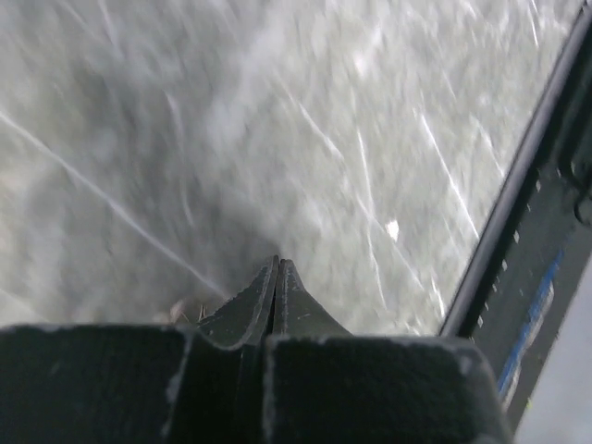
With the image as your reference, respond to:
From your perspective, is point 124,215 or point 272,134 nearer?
point 124,215

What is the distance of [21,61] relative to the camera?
0.099 metres

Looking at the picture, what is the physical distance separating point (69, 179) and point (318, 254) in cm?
10.1

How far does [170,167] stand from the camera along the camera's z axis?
0.125 meters

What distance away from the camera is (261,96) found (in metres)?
0.135

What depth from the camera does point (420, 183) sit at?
0.616ft

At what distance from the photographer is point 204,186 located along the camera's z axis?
132 millimetres

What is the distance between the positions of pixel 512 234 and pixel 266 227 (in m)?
0.185

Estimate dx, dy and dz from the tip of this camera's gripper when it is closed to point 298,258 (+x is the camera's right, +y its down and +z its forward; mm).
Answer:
(7, -3, 10)

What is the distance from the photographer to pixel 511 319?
0.863ft

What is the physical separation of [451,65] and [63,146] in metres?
0.175

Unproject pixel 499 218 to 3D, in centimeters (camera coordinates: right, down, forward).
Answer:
(13.4, -0.4, 23.7)

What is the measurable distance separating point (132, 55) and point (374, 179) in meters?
0.111

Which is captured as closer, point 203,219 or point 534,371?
point 203,219

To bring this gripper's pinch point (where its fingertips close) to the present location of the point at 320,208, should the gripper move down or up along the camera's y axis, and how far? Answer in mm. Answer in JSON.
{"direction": "up", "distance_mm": 25}

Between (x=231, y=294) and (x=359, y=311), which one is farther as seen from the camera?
(x=359, y=311)

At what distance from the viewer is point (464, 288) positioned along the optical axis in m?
0.233

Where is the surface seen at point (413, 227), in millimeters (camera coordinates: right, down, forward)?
(63, 1, 192)

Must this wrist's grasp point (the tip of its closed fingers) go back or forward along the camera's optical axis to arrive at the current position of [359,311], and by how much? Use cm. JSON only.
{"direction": "forward", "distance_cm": 3.6}

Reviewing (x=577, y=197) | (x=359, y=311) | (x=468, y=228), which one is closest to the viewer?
(x=359, y=311)

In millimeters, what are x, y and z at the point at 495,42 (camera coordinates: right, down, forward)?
(109, -99, 194)

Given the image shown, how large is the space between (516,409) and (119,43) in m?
0.364

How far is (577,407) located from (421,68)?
0.396 m

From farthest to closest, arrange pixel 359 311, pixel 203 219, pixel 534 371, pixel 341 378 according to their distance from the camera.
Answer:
pixel 534 371, pixel 359 311, pixel 203 219, pixel 341 378

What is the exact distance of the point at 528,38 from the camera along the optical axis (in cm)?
20.7

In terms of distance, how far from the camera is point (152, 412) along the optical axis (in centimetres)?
3.0

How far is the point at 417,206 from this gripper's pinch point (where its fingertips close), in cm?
8.6
